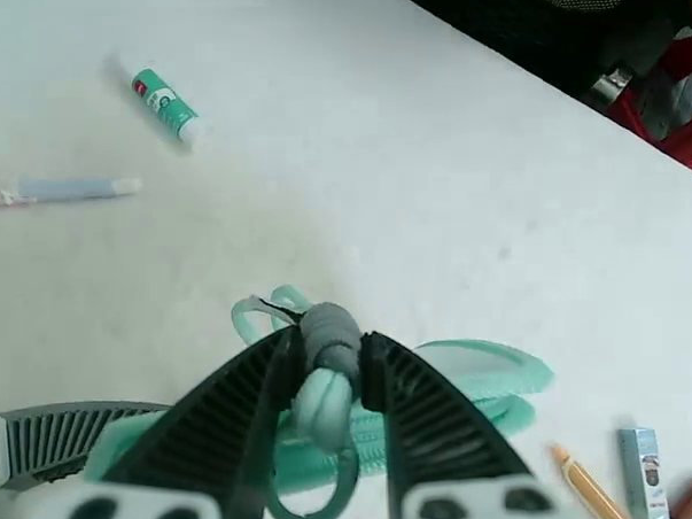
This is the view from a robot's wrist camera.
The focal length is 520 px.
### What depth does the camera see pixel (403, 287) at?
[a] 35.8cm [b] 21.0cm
a

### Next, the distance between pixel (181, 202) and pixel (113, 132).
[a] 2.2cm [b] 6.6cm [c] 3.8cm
b

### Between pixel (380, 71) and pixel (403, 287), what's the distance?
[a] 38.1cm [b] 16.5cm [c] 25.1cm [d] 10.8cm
b

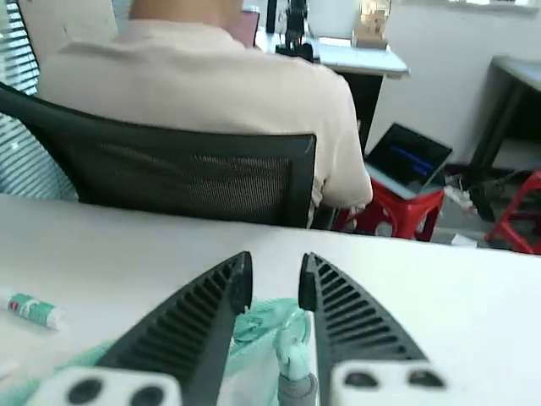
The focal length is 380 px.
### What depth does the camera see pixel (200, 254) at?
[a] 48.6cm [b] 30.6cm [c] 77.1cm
a

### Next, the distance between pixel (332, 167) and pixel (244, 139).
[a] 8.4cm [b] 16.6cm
b

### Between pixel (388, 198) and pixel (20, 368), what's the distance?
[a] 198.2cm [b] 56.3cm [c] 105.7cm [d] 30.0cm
c

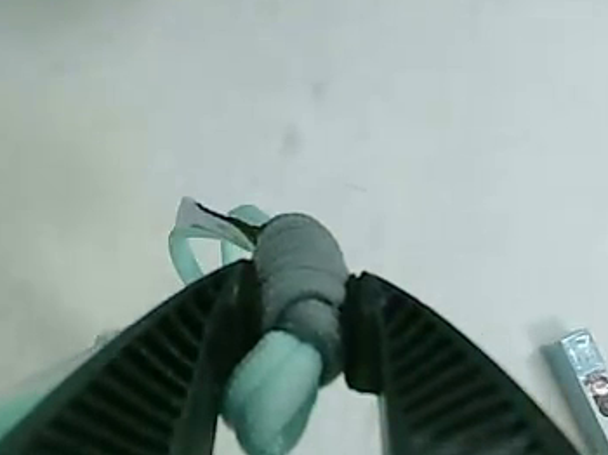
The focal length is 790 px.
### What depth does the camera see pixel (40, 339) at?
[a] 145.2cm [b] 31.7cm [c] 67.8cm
b

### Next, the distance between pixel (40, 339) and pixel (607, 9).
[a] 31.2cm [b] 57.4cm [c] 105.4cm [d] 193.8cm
a

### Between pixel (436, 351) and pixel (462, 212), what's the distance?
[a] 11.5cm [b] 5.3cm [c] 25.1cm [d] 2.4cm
c

